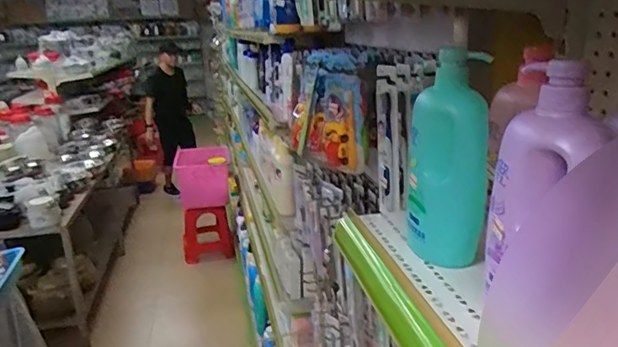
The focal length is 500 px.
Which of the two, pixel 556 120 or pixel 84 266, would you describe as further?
pixel 84 266

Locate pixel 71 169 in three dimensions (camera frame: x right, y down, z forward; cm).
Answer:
(-126.0, -2.0, 263.8)

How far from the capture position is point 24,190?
2.363m

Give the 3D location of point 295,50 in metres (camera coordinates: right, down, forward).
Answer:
(-0.032, -0.302, 1.228)

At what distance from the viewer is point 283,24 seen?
135.4cm

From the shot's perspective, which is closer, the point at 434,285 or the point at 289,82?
the point at 434,285

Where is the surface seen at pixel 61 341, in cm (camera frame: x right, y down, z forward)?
(-114.5, 77.8, 230.8)

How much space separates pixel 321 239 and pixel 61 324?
1761 mm

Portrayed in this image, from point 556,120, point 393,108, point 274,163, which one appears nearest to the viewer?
point 556,120

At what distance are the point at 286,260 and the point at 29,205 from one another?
4.517 feet

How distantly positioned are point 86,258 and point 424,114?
228.2 centimetres

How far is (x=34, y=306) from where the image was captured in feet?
7.861

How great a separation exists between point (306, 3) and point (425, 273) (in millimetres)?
811

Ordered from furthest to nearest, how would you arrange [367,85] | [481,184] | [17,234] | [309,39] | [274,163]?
[17,234] > [274,163] > [309,39] > [367,85] > [481,184]

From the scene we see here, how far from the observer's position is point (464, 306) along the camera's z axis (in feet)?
1.566

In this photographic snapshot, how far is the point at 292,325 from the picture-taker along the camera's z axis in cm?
167.4

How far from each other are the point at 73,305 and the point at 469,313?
2.379 m

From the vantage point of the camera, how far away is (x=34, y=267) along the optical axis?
93.93 inches

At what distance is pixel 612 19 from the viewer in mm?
641

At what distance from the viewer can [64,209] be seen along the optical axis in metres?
2.409

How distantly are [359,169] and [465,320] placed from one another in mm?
504

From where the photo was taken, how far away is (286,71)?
1282 mm

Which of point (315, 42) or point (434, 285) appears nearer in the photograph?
point (434, 285)
